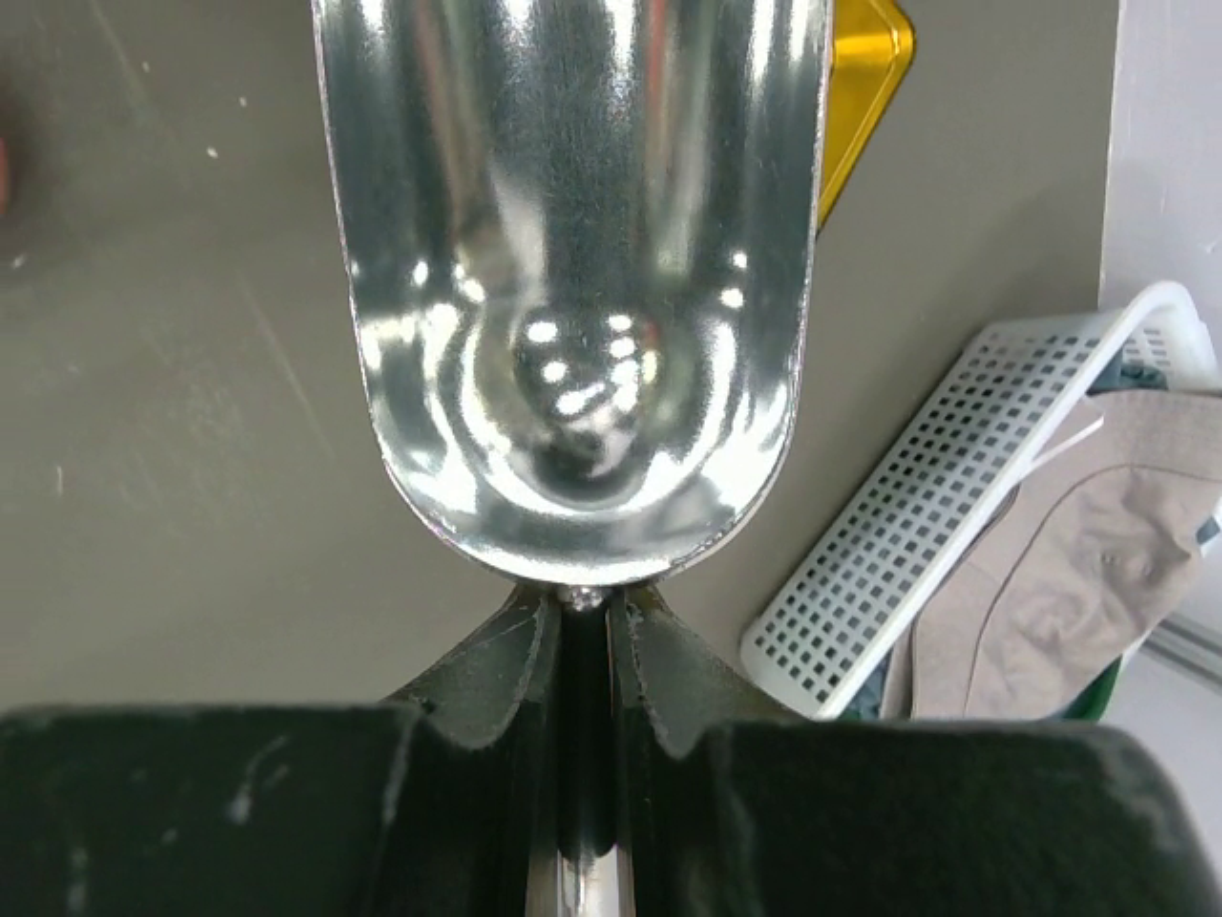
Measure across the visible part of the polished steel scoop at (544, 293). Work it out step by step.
Actual size ≈ 6.0 cm
Edge pixels: (352, 293), (806, 293)
Apparent size = 806 - 352 = 454 px
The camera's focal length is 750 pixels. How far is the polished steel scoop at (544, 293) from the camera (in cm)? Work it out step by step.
Distance = focal length · actual size / apparent size = 750 · 6.0 / 454 = 9.9 cm
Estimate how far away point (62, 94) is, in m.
0.237
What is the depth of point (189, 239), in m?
0.266
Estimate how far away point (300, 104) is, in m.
0.268
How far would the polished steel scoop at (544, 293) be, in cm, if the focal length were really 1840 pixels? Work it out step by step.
Distance = focal length · actual size / apparent size = 1840 · 6.0 / 454 = 24.3 cm
